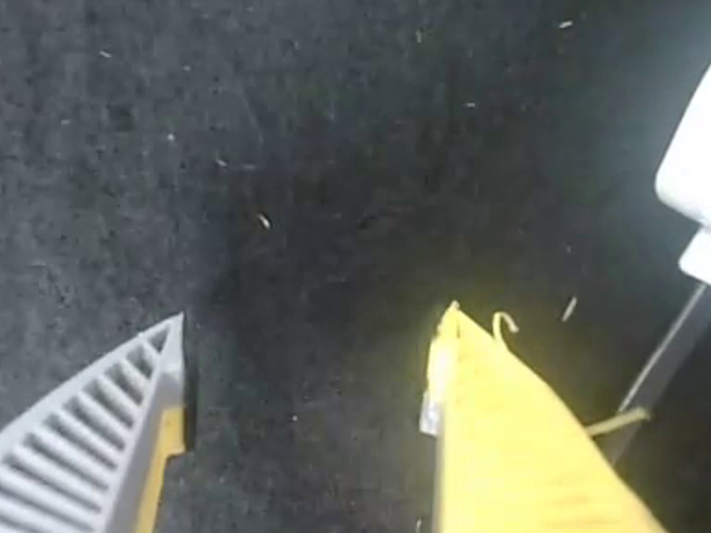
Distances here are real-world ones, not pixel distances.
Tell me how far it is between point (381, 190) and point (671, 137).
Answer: approximately 1.7 inches
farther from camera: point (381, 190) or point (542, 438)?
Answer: point (381, 190)
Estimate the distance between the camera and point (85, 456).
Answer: approximately 3.6 inches
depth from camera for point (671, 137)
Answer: approximately 5.1 inches
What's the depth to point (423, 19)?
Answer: approximately 4.8 inches
